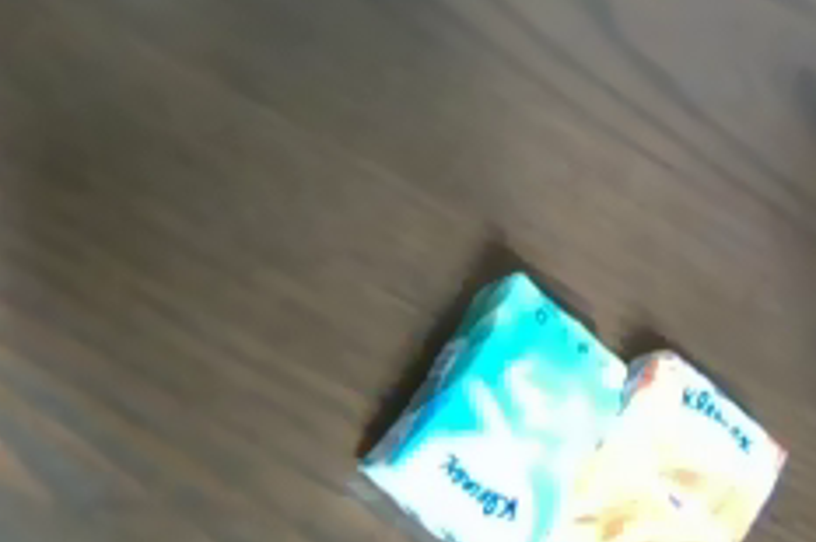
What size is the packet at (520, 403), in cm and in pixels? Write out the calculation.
Actual size: about 7.8 cm
Opposite edges: (431, 534), (578, 321)
Size in the image = sqrt((578 - 431)^2 + (534 - 321)^2) = 259 px
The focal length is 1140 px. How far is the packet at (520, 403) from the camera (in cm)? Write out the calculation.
Depth = focal length * actual size / size in the image = 1140 * 7.8 / 259 = 34.3 cm
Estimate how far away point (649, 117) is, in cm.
41.0
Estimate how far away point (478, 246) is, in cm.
38.0
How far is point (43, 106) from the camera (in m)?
0.352
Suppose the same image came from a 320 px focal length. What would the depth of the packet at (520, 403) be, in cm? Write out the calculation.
Depth = focal length * actual size / size in the image = 320 * 7.8 / 259 = 9.6 cm
